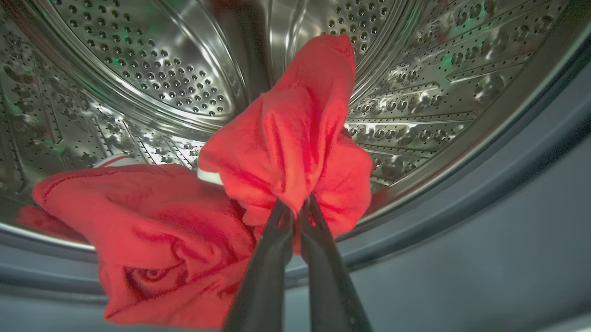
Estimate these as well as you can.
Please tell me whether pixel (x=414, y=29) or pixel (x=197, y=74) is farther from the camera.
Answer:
That's pixel (x=197, y=74).
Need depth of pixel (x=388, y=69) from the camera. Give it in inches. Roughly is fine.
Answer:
14 inches or so.
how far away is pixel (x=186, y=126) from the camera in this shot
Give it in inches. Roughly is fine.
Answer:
Looks like 16 inches.
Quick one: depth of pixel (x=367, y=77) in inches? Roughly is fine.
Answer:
The depth is 15 inches.
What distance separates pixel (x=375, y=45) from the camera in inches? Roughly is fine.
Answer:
Roughly 14 inches.
